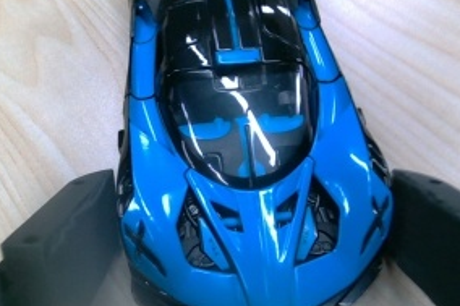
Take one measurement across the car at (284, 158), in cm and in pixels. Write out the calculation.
Real size ≈ 5.8 cm
Edges: (122, 158), (383, 158)
Size in the image = 383 - 122 = 261 px
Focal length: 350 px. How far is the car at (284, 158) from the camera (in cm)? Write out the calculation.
Depth = focal length · real size / size in the image = 350 · 5.8 / 261 = 7.8 cm
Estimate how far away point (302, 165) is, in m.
0.073
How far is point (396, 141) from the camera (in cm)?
11.9
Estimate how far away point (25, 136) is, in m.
0.122
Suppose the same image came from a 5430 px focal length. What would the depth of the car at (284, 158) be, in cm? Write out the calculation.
Depth = focal length · real size / size in the image = 5430 · 5.8 / 261 = 120.7 cm
